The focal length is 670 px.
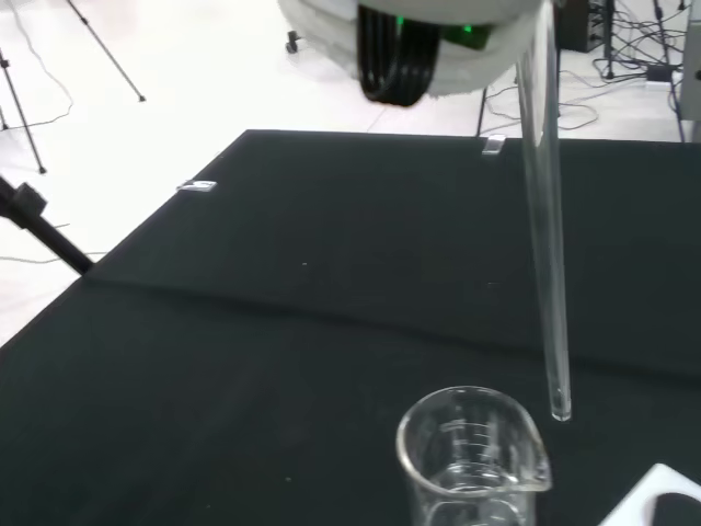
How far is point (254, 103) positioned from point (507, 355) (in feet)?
8.80

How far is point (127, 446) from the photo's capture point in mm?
494

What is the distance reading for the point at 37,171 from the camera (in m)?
2.77

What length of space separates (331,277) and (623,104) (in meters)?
2.14

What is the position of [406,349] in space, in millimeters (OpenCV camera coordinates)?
(42, 67, 529)

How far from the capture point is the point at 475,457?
0.39 metres

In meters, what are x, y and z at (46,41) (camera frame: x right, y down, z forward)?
(-1.968, -1.432, 4.328)

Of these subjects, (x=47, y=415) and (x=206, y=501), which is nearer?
(x=206, y=501)

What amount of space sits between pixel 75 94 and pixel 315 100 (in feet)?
4.53

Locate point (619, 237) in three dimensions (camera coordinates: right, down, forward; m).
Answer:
(0.237, -0.024, 0.602)

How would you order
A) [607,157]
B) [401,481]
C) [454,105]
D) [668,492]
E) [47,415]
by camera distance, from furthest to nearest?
1. [454,105]
2. [607,157]
3. [47,415]
4. [401,481]
5. [668,492]

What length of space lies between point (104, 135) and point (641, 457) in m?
2.95

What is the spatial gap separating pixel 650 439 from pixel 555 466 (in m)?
0.06

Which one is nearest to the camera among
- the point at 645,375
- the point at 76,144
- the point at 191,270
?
the point at 645,375

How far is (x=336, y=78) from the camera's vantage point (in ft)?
10.13

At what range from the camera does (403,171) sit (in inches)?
29.94

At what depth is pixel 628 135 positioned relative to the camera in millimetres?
2244

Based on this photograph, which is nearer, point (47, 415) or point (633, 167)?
point (47, 415)

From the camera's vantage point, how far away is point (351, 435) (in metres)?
0.47

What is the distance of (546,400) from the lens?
46.8 cm

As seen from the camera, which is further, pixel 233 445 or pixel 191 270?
pixel 191 270

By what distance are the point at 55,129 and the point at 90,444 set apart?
9.751ft

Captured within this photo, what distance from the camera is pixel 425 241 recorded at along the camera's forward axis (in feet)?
2.11
